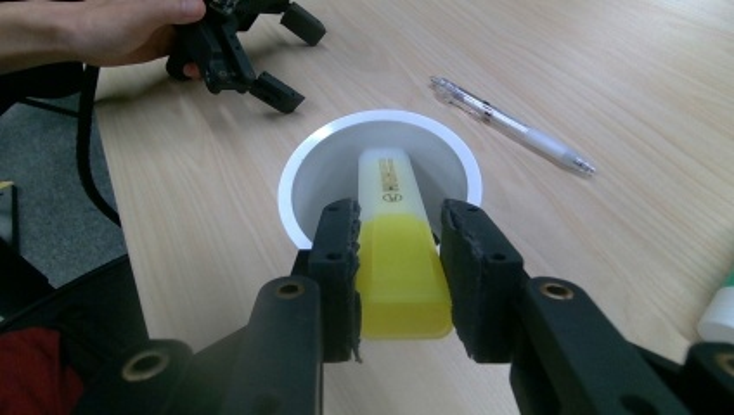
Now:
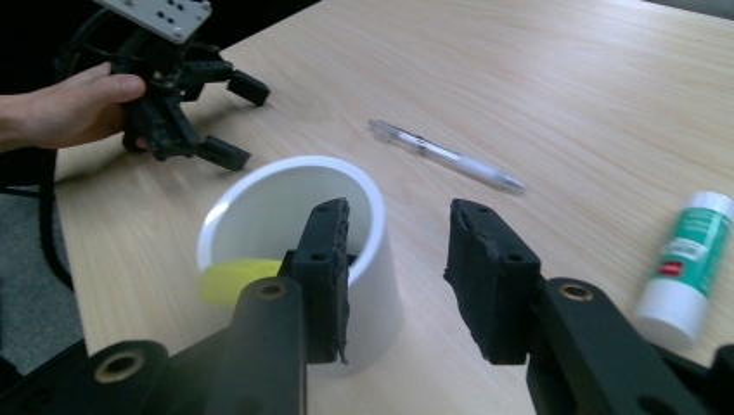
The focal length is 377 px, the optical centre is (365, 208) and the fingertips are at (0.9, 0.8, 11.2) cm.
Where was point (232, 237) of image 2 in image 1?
[306, 190]
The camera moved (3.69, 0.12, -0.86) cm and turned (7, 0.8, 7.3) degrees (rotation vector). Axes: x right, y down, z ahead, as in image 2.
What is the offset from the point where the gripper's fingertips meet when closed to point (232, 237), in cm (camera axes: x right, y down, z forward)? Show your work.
Match in image 1: (306, 190)
Lens distortion: small
Without the rotation = (306, 190) rotated by (-7, -0.8, -7.3) degrees = (302, 244)
Disparity in x = 302 - 232 = 70 px
Pixels from centre = 302 - 365 = -63 px
Depth = (focal length * move right - pixels from centre * move ahead) / disparity = (377 * 3.69 - (-63) * (-0.86)) / 70 = (1391.13 - 54.18) / 70 = 1336.95 / 70 = 19.1 cm
Right of the camera = (x - centre x) * depth / focal length = (232 - 365) * 19.1 / 377 = -6.7 cm
Down from the camera = (y - centre y) * depth / focal length = (237 - 208) * 19.1 / 377 = 1.5 cm
Offset = (right, down, depth) - fingertips = (-6.7, 1.5, 19.1) - (0.9, 0.8, 11.2) = (-7.6, 0.7, 7.9) cm
Between the fingers? no
